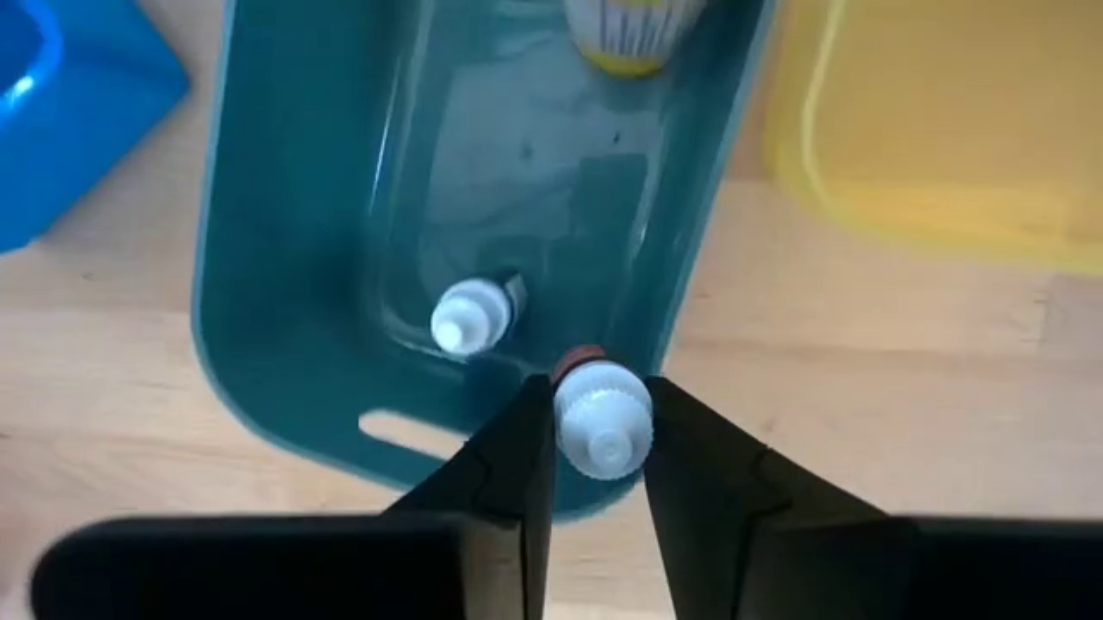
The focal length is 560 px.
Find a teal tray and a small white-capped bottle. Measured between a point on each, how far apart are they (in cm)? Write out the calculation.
Teal tray: at (295, 259), depth ≈ 14.9 cm
Small white-capped bottle: at (602, 419), depth ≈ 8.9 cm
Offset across the image ≈ 8.2 cm
Depth offset = 14.9 - 8.9 = 6.0 cm
Distance = √(offset across the image² + depth offset²) = √(8.2² + 6.0²) = 10.2 cm
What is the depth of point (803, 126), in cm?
15.3
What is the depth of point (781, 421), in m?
0.169
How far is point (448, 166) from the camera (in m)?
0.167
